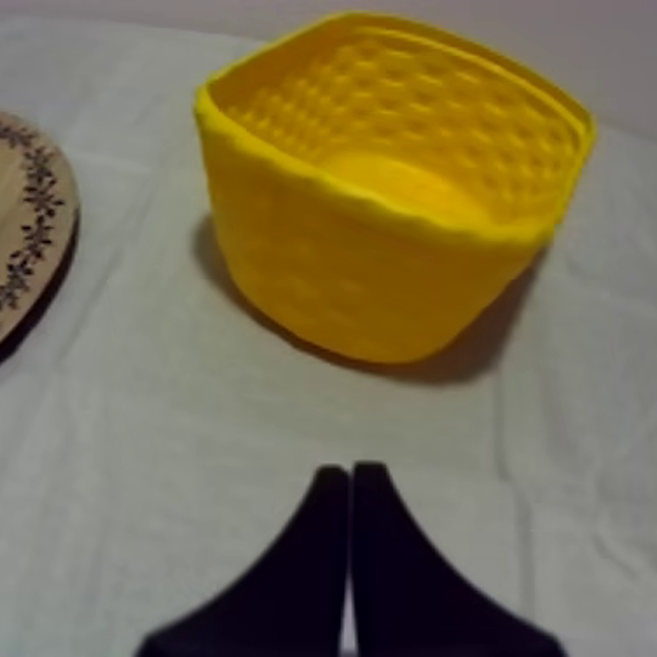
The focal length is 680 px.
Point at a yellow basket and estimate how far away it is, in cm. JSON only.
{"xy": [397, 147], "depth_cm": 46.3}
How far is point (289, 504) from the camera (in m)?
0.28
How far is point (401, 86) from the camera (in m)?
0.44
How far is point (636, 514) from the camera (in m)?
0.32
